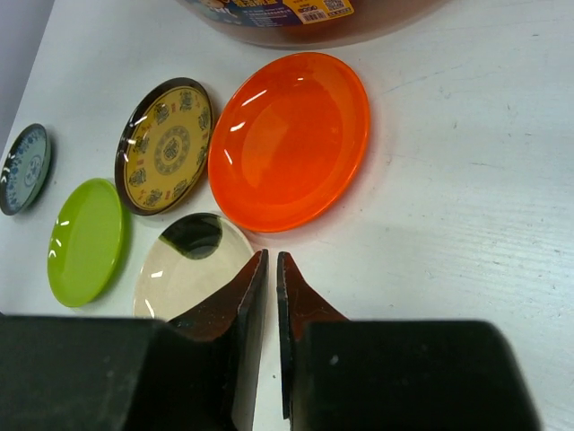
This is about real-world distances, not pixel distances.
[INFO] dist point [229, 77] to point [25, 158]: 0.438 m
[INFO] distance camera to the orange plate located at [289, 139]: 0.289 m
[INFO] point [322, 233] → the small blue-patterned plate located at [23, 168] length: 0.566 m
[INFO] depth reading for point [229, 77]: 0.352 m
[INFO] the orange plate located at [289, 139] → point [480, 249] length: 0.163 m
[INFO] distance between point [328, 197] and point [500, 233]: 0.109 m
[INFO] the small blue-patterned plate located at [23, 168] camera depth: 0.573 m
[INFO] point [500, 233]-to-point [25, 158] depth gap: 0.377 m
